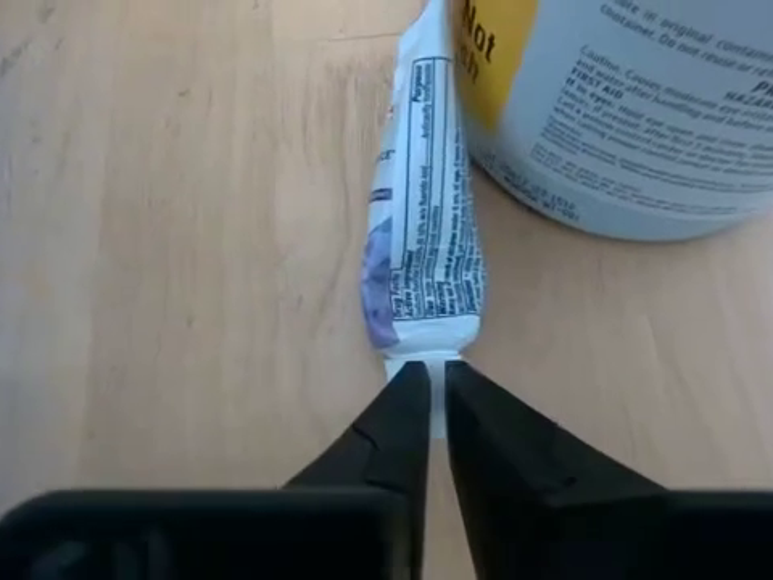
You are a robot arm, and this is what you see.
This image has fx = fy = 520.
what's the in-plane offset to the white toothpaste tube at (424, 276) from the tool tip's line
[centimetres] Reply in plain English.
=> The gripper is lined up with the white toothpaste tube at (424, 276) once it moves 0 centimeters left and 2 centimeters up.
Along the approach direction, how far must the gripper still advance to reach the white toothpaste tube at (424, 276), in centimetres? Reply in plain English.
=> Looking down the gripper's axis, the fingertips are behind the white toothpaste tube at (424, 276) by 1 centimeter.
